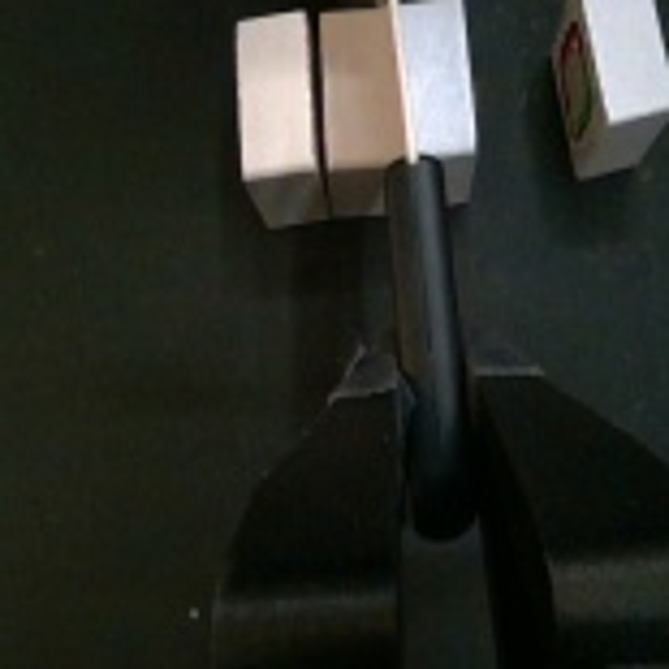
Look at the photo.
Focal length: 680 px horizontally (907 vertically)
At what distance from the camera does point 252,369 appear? 224 mm
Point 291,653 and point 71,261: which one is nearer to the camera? Point 291,653
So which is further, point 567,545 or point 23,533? Point 23,533
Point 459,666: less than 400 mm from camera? Yep
